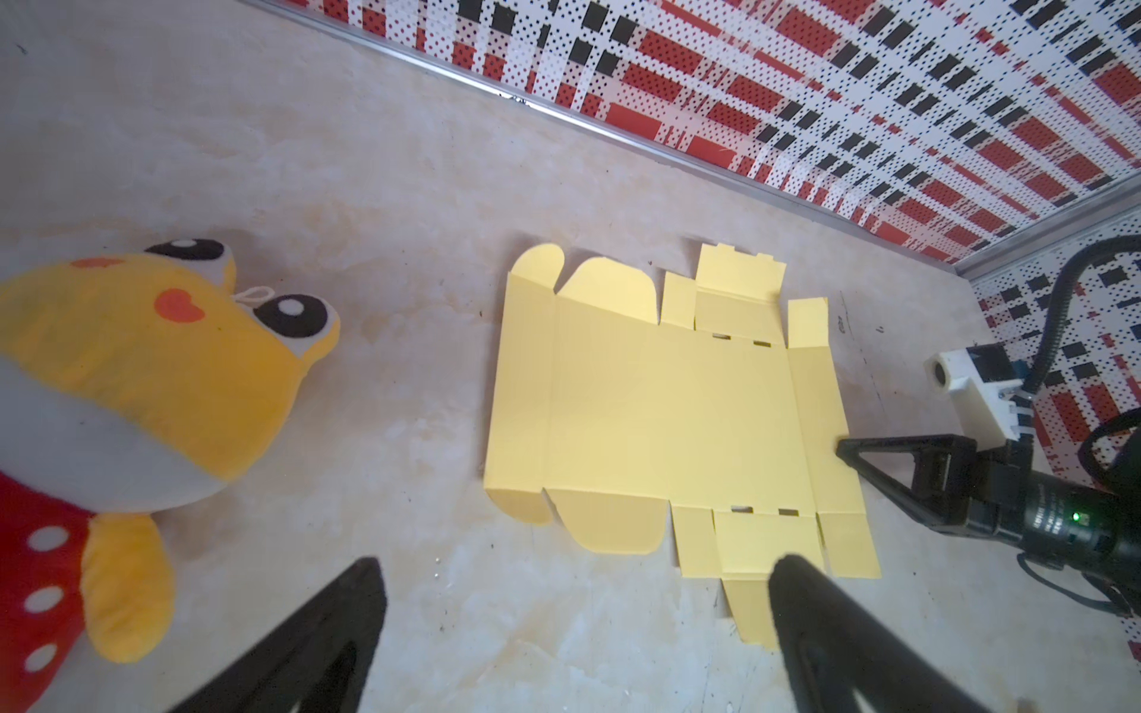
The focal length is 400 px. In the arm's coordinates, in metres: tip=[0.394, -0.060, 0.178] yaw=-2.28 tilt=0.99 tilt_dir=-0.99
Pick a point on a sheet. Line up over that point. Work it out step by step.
Sheet: pixel (667, 419)
Where the gripper would land: (462, 576)
Error right in the image ~ 0.151 m
Error up in the image ~ 0.103 m
Image right, in the arm's axes = (cos(yaw), sin(yaw)) = (cos(-2.28), sin(-2.28)) = (-0.651, -0.759)
Image up, in the arm's axes = (-sin(yaw), cos(yaw)) = (0.759, -0.651)
Move = error right * image right + error up * image up = 0.151 * (-0.651, -0.759) + 0.103 * (0.759, -0.651) = (-0.020, -0.182) m
New position = tip + move = (0.394, -0.060) + (-0.020, -0.182) = (0.374, -0.242) m
Length of the move = sqrt((-0.020)**2 + (-0.182)**2) = 0.183 m
Lined up already (within 0.02 m)? 0.183 >= 0.02, so no
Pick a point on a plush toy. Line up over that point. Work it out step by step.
Plush toy: pixel (141, 382)
Where the gripper would land: (462, 576)
Error right in the image ~ -0.132 m
Error up in the image ~ 0.060 m
Image right, in the arm's axes = (cos(yaw), sin(yaw)) = (cos(-2.28), sin(-2.28)) = (-0.651, -0.759)
Image up, in the arm's axes = (-sin(yaw), cos(yaw)) = (0.759, -0.651)
Move = error right * image right + error up * image up = -0.132 * (-0.651, -0.759) + 0.060 * (0.759, -0.651) = (0.131, 0.061) m
New position = tip + move = (0.394, -0.060) + (0.131, 0.061) = (0.525, 0.001) m
Length of the move = sqrt(0.131**2 + 0.061**2) = 0.145 m
Lined up already (within 0.02 m)? 0.145 >= 0.02, so no
